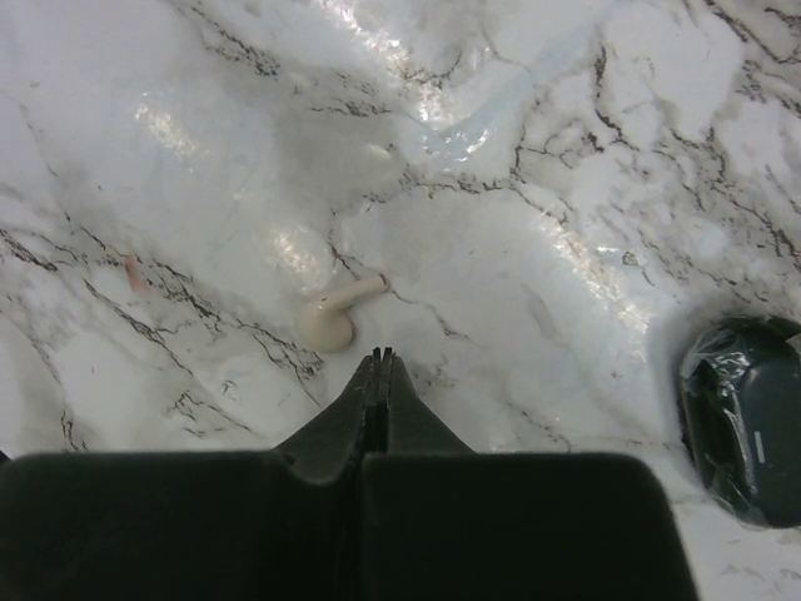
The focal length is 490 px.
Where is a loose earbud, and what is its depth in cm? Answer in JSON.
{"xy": [336, 317], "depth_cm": 16.3}
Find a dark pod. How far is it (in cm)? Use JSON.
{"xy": [741, 420], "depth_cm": 13.6}
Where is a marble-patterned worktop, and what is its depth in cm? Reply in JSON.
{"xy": [601, 150], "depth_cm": 14.6}
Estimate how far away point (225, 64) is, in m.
0.149
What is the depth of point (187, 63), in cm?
14.9
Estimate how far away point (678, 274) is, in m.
0.152
